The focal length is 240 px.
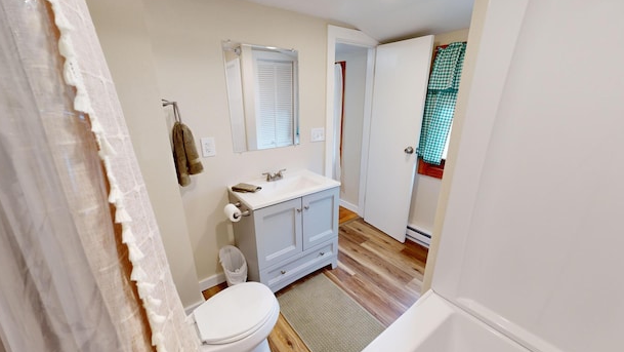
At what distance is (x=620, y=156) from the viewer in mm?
644

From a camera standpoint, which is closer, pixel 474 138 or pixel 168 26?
pixel 474 138

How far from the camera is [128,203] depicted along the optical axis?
0.33 metres

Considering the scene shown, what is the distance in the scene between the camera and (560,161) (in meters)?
0.72

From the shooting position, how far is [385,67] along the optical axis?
2.24m

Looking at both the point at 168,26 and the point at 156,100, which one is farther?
the point at 168,26

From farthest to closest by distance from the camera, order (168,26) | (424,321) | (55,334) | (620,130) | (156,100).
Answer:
(168,26) > (156,100) > (424,321) > (620,130) > (55,334)

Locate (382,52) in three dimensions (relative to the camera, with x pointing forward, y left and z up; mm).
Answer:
(2246, -666, 1151)

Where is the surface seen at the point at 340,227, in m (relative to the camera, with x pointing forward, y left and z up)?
(2.74, -0.34, -0.60)

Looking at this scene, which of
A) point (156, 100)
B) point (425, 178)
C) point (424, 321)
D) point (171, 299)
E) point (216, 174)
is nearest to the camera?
point (171, 299)

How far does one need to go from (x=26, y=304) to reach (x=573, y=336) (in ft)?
4.39

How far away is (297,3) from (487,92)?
1422 mm

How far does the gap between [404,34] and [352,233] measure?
1974mm

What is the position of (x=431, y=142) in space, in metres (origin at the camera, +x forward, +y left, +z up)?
(2.10, -1.06, 0.30)

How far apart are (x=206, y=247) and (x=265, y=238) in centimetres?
54

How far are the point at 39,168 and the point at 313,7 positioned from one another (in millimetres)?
1917

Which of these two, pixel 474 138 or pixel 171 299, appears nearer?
pixel 171 299

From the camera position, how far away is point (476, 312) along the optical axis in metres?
0.94

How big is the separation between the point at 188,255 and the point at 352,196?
2113 mm

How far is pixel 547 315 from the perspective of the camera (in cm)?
81

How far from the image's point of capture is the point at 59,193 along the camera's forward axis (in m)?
0.27

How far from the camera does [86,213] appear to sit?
28 centimetres

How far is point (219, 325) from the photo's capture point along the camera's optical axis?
3.54 ft
